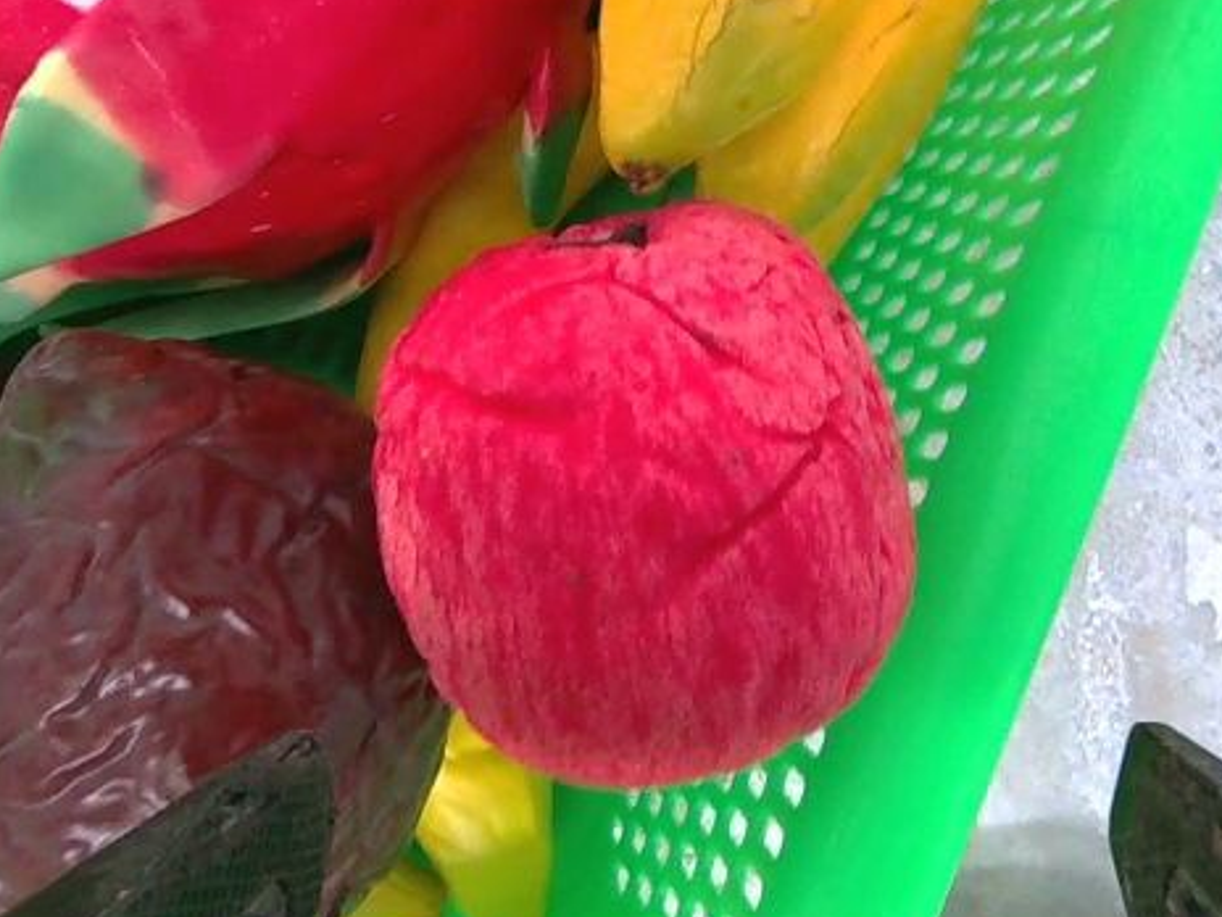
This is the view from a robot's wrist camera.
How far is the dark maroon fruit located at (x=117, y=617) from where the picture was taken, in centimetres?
11.3 cm
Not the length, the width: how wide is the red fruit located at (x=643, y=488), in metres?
0.058 m
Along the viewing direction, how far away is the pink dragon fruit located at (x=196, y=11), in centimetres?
11.4 cm
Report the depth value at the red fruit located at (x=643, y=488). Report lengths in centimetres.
10.0 cm
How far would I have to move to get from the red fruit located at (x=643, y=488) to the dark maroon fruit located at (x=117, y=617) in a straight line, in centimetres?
6.2 cm
